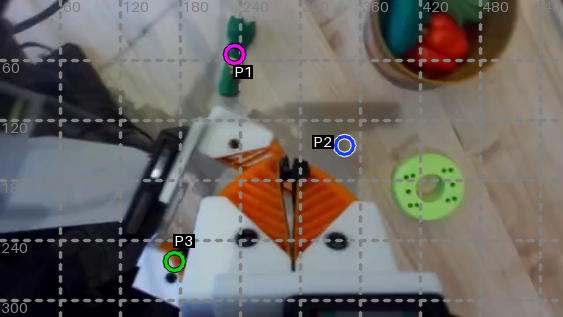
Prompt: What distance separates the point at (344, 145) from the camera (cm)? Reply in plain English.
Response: Somewhere near 43.3 cm.

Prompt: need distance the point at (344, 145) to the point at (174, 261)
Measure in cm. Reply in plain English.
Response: Around 25.7 cm, point to point.

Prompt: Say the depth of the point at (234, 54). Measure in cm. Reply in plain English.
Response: 40.3 cm from the camera.

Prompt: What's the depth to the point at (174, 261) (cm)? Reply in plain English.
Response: Depth: 27.4 cm.

